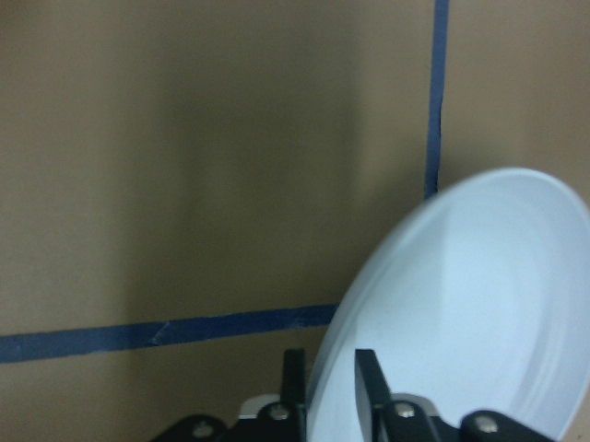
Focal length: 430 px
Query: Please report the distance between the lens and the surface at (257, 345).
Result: 19.3 centimeters
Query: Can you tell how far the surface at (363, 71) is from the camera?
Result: 20.9 centimeters
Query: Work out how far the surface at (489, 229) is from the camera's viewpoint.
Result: 23.5 centimeters
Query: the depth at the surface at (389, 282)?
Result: 21.1 centimeters
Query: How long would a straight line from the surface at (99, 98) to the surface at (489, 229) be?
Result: 20.1 centimeters
